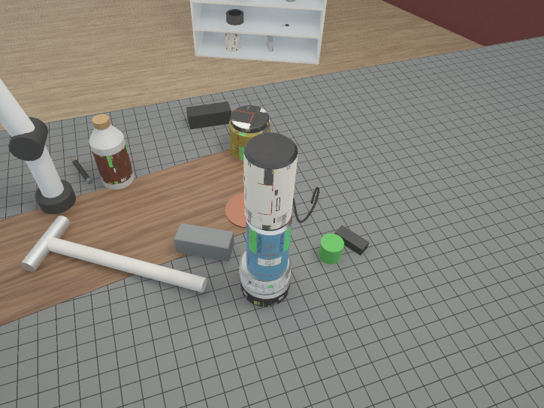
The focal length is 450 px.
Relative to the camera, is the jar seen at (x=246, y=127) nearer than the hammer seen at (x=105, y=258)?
No.

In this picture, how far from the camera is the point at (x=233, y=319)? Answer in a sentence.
It's about 73.1 centimeters away.

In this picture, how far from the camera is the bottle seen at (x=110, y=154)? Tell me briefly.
About 84.5 centimeters.

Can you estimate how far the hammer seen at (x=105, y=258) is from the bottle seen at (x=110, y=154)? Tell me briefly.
Somewhere around 20.4 centimeters.

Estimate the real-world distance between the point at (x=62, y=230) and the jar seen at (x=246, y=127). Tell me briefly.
Roughly 40.3 centimeters in a straight line.

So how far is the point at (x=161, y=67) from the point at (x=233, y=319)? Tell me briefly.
Approximately 213.7 centimeters.

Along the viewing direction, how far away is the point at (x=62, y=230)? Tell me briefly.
Close to 81.7 centimeters.

